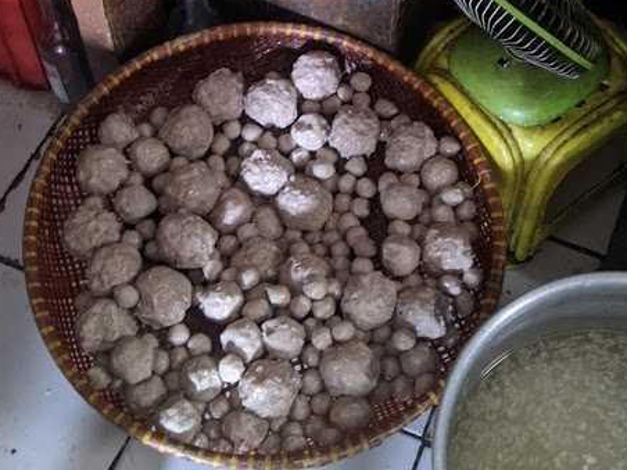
1. What's the as-the-crow-flies distance from the woven bamboo basket located at (174, 90) to the pile of meatball located at (271, 258)?
Straight line: 25 cm.
2. So how far away from us is the glass bottle located at (58, 32) in this picture?
I'd estimate 200 cm.
3. The glass bottle located at (58, 32) from pixel (611, 192), distance?
Approximately 69 cm.
4. Tell me if the woven bamboo basket located at (174, 90) is beyond 110 cm from the camera.
yep
5. What depth would a depth sensor at the camera report for the woven basket rim located at (203, 42)?
192 cm or so.
6. For the log: distance between the woven basket rim located at (203, 42) and pixel (83, 368)?
It's about 40 cm.
7. what depth is the pile of meatball located at (271, 258) at
I'd estimate 183 cm.
8. checking depth order, pixel (611, 192) or pixel (83, 368) nearer the camera?
Pretty sure it's pixel (83, 368).
